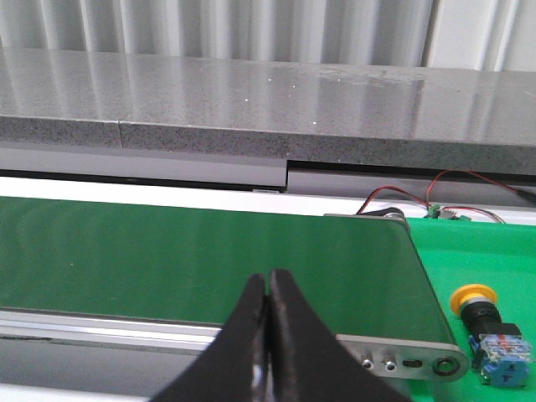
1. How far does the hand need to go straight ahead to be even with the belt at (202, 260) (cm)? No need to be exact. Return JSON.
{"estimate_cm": 19}
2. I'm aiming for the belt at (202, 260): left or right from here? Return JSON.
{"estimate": "left"}
